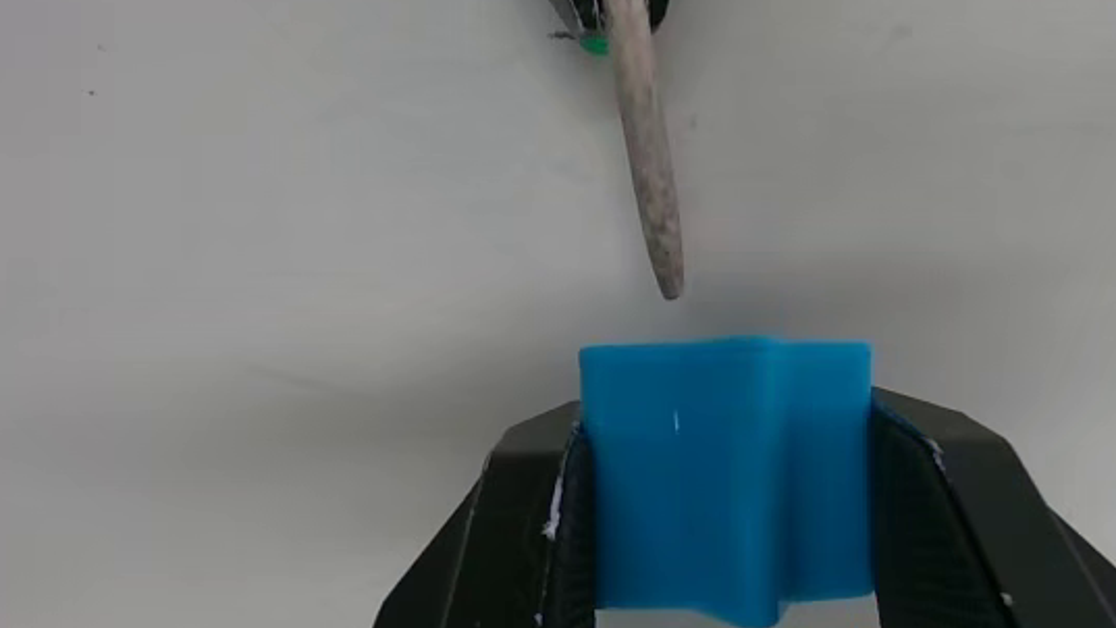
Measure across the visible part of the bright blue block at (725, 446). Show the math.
True span ≈ 2.9 cm
Edge pixels: (725, 342), (727, 620)
Span in the image = √((727 − 725)² + (620 − 342)²) = 278 px
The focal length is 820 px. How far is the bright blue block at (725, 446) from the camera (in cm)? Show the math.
Distance from the camera = focal length × true span / span in the image = 820 × 2.9 / 278 = 8.6 cm
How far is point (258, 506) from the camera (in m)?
0.103
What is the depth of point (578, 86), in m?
0.110
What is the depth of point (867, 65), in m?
0.114
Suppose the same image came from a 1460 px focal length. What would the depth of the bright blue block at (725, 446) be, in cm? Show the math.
Distance from the camera = focal length × true span / span in the image = 1460 × 2.9 / 278 = 15.2 cm
